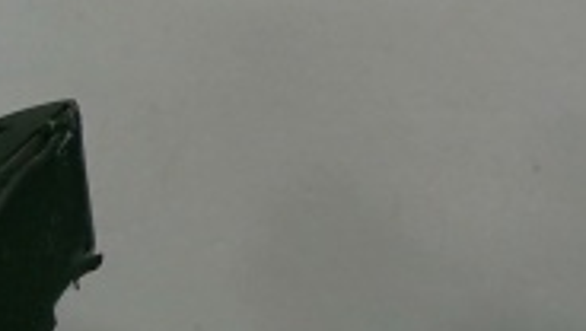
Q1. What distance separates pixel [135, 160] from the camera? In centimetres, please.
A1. 15.4

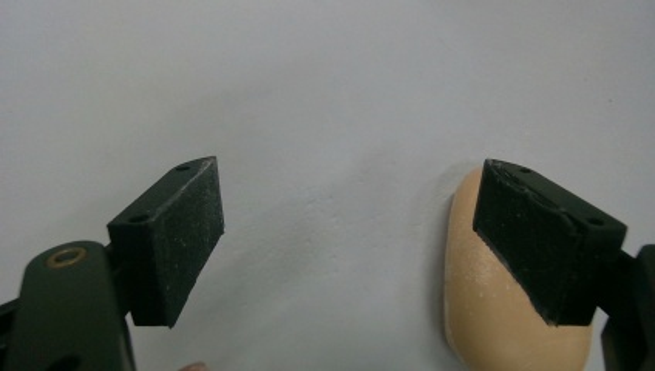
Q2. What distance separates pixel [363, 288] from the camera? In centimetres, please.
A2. 14.3

